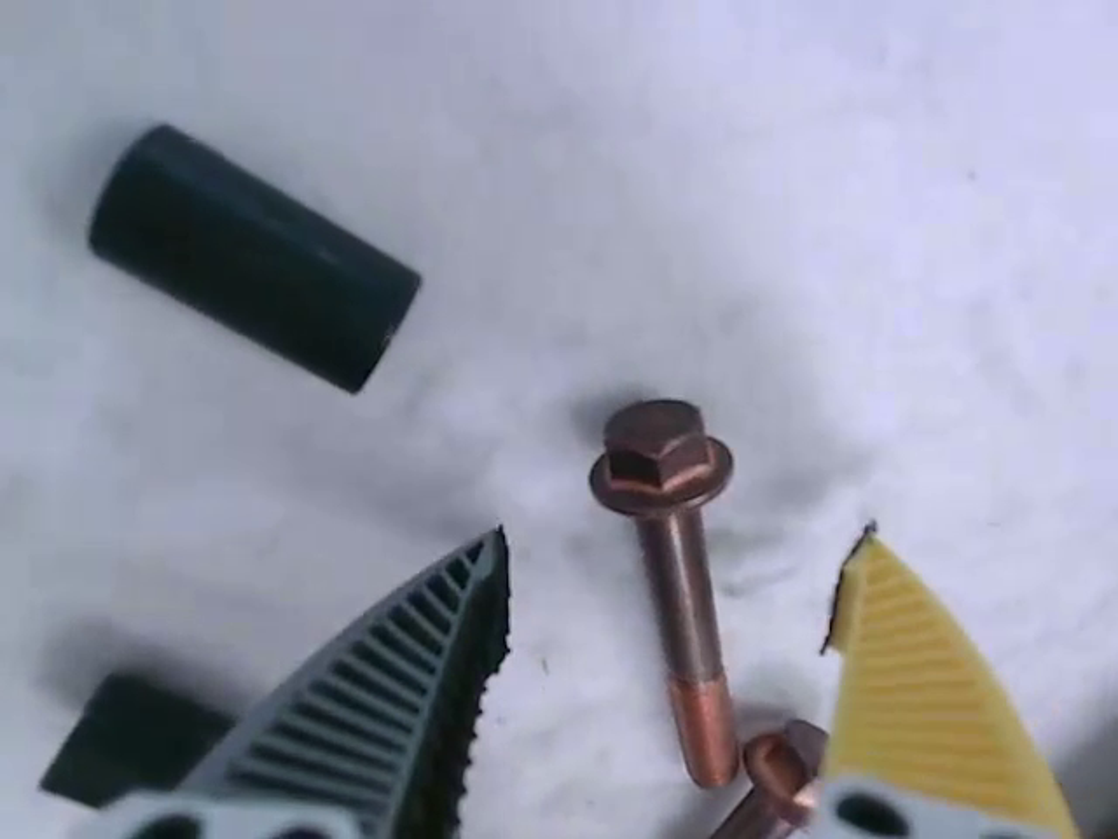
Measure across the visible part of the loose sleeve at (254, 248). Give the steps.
True span ≈ 2.0 cm
Opposite edges: (216, 319), (285, 194)
Apparent span = √((285 − 216)² + (319 − 194)²) = 143 px
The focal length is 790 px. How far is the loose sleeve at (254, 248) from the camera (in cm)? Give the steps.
Distance = focal length × true span / apparent span = 790 × 2.0 / 143 = 11.0 cm
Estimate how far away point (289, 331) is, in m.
0.11
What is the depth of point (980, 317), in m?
0.13
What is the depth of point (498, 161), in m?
0.11
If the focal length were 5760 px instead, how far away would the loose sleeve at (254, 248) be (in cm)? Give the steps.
Distance = focal length × true span / apparent span = 5760 × 2.0 / 143 = 80.6 cm
